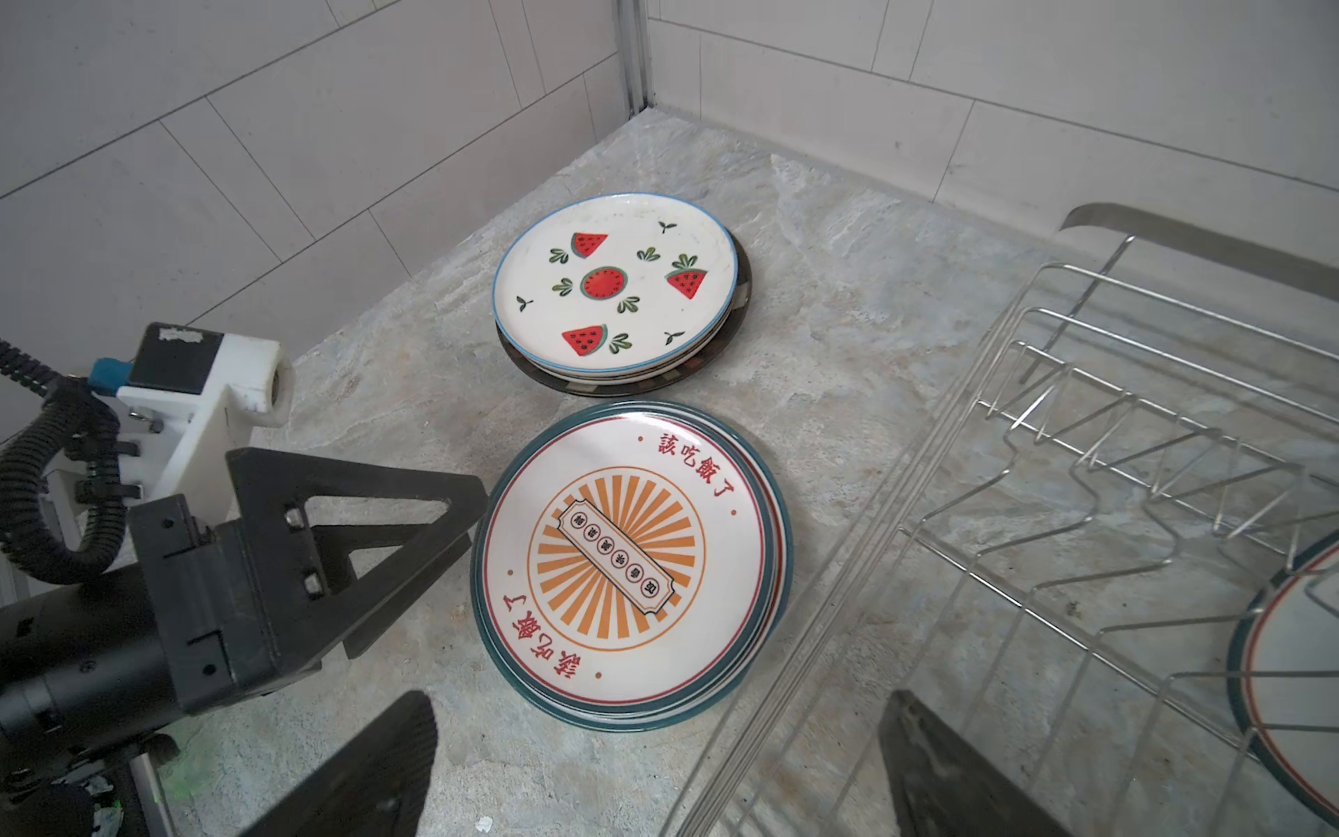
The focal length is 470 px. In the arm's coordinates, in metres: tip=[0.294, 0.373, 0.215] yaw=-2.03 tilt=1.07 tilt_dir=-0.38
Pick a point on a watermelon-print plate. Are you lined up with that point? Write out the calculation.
Watermelon-print plate: at (616, 277)
Spot straight below the gripper: (688, 766)
Gap right in the image ≈ -0.042 m
Gap up in the image ≈ 0.335 m
Image right, in the arm's axes = (cos(yaw), sin(yaw)) = (cos(-2.03), sin(-2.03)) = (-0.443, -0.896)
Image up, in the arm's axes = (-sin(yaw), cos(yaw)) = (0.896, -0.443)
Move = gap right · image right + gap up · image up = -0.042 · (-0.443, -0.896) + 0.335 · (0.896, -0.443) = (0.319, -0.111) m
Target = tip + move = (0.294, 0.373) + (0.319, -0.111) = (0.613, 0.262) m
Length of the move = √(0.319² + (-0.111)²) = 0.338 m
Lined up (within 0.02 m)? 0.338 ≥ 0.02, so no
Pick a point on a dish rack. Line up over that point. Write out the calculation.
Dish rack: at (1113, 486)
Spot straight below the gripper: (688, 766)
Gap right in the image ≈ 0.280 m
Gap up in the image ≈ 0.138 m
Image right, in the arm's axes = (cos(yaw), sin(yaw)) = (cos(-2.03), sin(-2.03)) = (-0.443, -0.896)
Image up, in the arm's axes = (-sin(yaw), cos(yaw)) = (0.896, -0.443)
Move = gap right · image right + gap up · image up = 0.280 · (-0.443, -0.896) + 0.138 · (0.896, -0.443) = (0.000, -0.312) m
Target = tip + move = (0.294, 0.373) + (0.000, -0.312) = (0.294, 0.061) m
Length of the move = √(0.000² + (-0.312)²) = 0.312 m
Lined up to begin with (within 0.02 m)? 0.312 ≥ 0.02, so no
